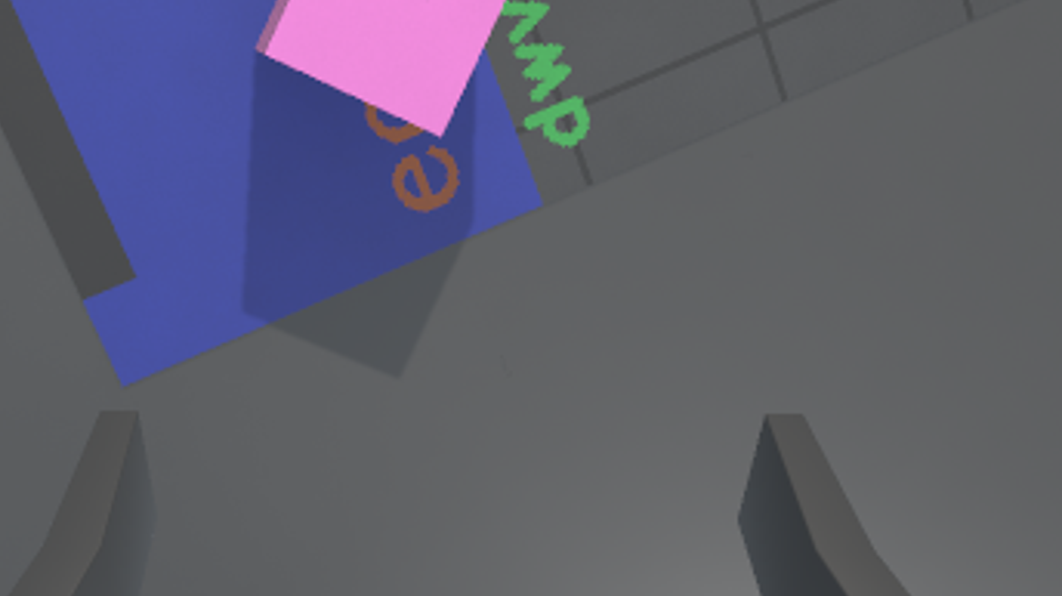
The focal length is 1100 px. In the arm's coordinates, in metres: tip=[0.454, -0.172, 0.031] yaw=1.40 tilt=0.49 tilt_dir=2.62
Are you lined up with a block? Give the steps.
Block: at (390, 4)
Where the gripper would land: (373, 332)
Offset right in the image ≈ -0.002 m
Offset up in the image ≈ 0.067 m
Image right, in the arm's axes = (cos(yaw), sin(yaw)) = (cos(1.40), sin(1.40)) = (0.170, 0.985)
Image up, in the arm's axes = (-sin(yaw), cos(yaw)) = (-0.985, 0.170)
Move = offset right * image right + offset up * image up = -0.002 * (0.170, 0.985) + 0.067 * (-0.985, 0.170) = (-0.066, 0.009) m
Goal = tip + move = (0.454, -0.172) + (-0.066, 0.009) = (0.388, -0.163) m
Distance to move = sqrt((-0.066)^2 + 0.009^2) = 0.067 m
Lined up (within 0.02 m)? 0.067 >= 0.02, so no
